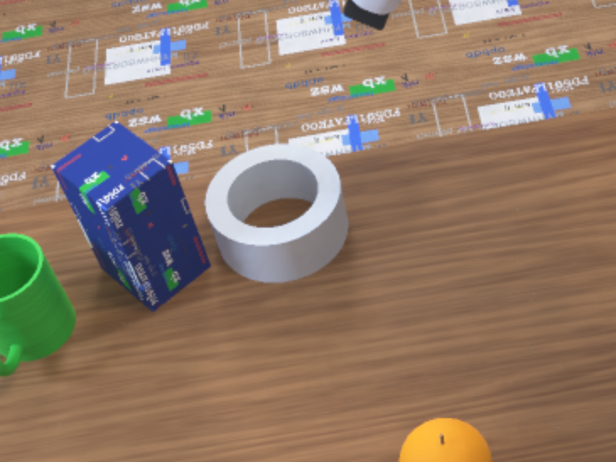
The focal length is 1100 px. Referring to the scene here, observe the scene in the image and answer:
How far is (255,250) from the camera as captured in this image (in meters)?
0.88

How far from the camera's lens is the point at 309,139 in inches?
82.73

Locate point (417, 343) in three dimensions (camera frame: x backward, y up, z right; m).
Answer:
(-0.842, -0.087, 0.085)

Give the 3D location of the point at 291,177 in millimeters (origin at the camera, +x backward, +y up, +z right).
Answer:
(-944, 45, -14)

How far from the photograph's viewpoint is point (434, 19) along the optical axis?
89.54 inches

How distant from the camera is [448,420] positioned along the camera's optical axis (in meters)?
0.73

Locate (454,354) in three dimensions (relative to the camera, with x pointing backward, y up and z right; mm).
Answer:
(-829, -94, 112)

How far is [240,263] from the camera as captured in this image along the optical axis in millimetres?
901

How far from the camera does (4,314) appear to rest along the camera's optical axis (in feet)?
2.78

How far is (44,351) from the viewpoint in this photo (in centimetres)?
88.9

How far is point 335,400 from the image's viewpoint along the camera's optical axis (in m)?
0.82

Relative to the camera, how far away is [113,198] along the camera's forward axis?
0.82 metres
